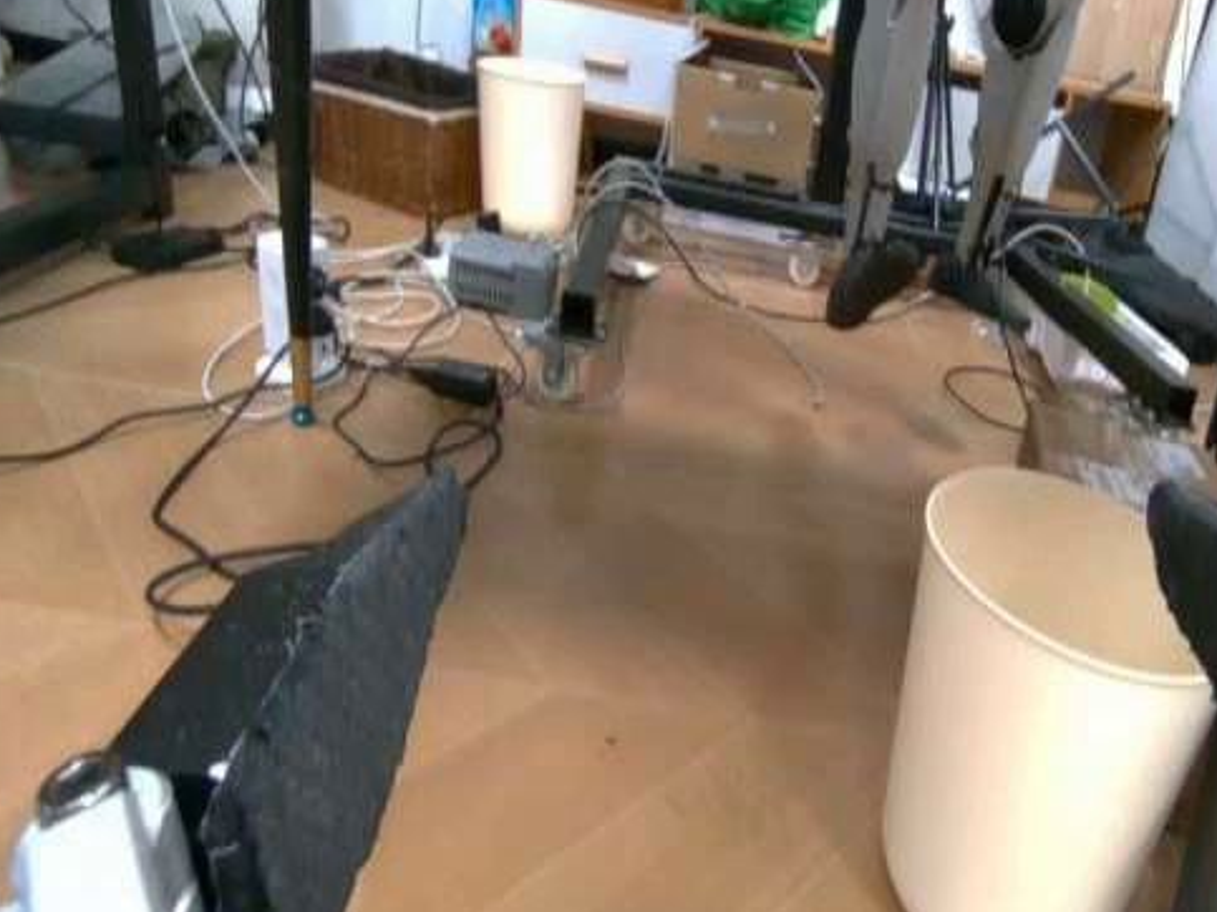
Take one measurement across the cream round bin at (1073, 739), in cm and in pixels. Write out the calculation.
Actual size: about 19.3 cm
Opposite edges: (900, 715), (1192, 756)
Size in the image = sqrt((1192 - 900)^2 + (756 - 715)^2) = 295 px
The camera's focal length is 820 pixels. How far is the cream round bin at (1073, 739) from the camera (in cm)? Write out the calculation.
Distance from the camera = focal length * actual size / size in the image = 820 * 19.3 / 295 = 53.6 cm
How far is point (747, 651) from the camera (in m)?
0.890
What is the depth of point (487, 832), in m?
0.662
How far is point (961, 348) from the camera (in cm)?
177.5
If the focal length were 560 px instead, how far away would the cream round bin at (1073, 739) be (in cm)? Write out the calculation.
Distance from the camera = focal length * actual size / size in the image = 560 * 19.3 / 295 = 36.6 cm
